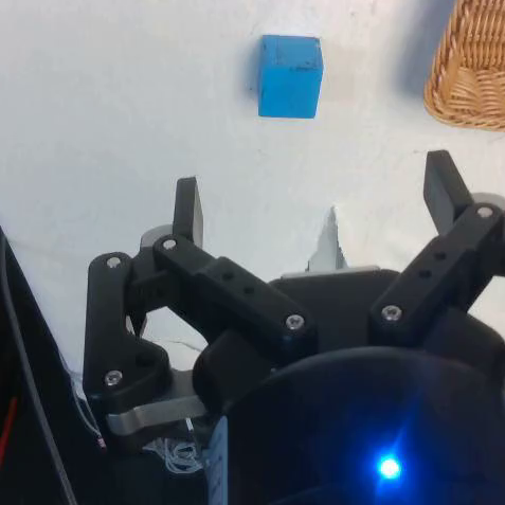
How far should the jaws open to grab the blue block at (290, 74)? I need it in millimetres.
52 millimetres
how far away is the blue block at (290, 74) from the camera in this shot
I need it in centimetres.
52.5 centimetres
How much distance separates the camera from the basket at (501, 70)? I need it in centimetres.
56.0 centimetres
